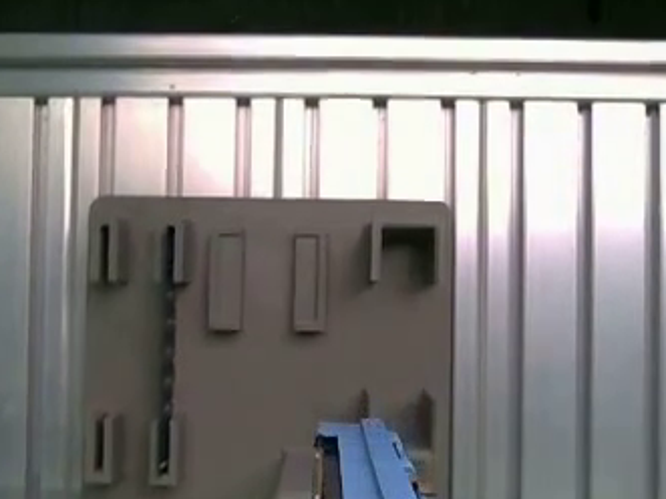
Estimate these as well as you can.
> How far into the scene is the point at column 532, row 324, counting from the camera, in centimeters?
The point at column 532, row 324 sits about 45.8 cm away.
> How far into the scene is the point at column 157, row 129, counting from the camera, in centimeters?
The point at column 157, row 129 sits about 46.3 cm away.
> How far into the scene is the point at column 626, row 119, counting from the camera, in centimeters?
The point at column 626, row 119 sits about 46.6 cm away.
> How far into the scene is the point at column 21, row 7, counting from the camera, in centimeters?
The point at column 21, row 7 sits about 129.4 cm away.
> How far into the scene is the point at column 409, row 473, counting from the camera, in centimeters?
The point at column 409, row 473 sits about 20.4 cm away.
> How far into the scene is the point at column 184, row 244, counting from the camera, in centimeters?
The point at column 184, row 244 sits about 43.1 cm away.
